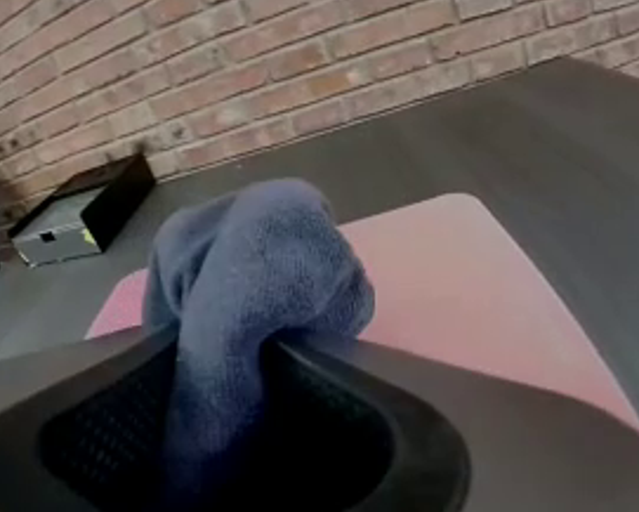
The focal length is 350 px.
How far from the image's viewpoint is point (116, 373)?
75 mm

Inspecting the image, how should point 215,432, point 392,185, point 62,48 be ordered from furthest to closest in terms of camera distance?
point 62,48
point 392,185
point 215,432

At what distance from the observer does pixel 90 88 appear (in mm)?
571

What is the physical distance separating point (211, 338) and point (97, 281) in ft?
1.488

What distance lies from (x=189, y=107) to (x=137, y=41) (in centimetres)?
16.8

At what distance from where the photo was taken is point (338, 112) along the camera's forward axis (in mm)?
643

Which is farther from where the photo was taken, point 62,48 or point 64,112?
point 64,112

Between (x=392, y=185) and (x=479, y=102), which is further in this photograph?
(x=479, y=102)

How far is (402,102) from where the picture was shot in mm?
640

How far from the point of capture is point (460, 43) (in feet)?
1.901

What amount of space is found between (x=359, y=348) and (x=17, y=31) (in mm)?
877

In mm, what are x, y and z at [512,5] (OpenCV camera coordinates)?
(387, -423, 542)

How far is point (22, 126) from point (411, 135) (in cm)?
84.5

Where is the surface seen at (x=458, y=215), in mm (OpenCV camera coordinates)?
(144, -37, 374)

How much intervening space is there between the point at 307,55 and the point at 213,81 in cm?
18.6

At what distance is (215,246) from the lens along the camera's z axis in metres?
0.101

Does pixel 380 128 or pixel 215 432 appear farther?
pixel 380 128

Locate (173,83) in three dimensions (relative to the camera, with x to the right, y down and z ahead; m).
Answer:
(-0.274, -0.324, 0.583)

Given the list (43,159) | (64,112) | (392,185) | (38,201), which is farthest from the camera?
(38,201)

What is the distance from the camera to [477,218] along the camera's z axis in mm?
362

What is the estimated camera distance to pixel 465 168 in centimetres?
43.6

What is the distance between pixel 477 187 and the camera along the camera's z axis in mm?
400

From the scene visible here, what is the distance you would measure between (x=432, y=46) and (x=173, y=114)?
51.8cm
